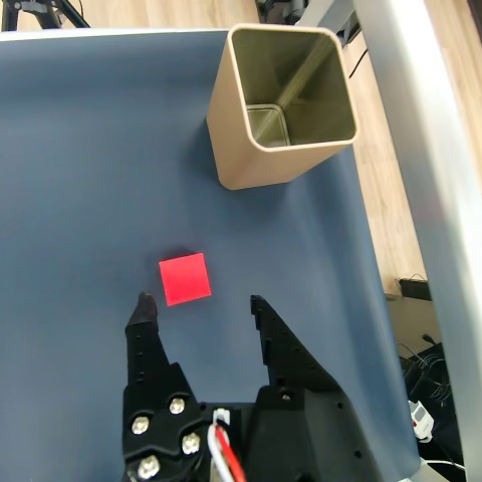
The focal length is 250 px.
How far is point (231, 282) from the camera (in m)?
0.216
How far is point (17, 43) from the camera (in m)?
0.179
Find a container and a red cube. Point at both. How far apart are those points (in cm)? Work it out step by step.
Container: pixel (279, 114), depth ≈ 22.1 cm
Red cube: pixel (182, 270), depth ≈ 19.0 cm
Gap in the image plane ≈ 15.8 cm
Depth gap = 22.1 − 19.0 = 3.1 cm
Total distance = √(gap in the image plane² + depth gap²) = √(15.8² + 3.1²) = 16.1 cm
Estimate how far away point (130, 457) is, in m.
0.069
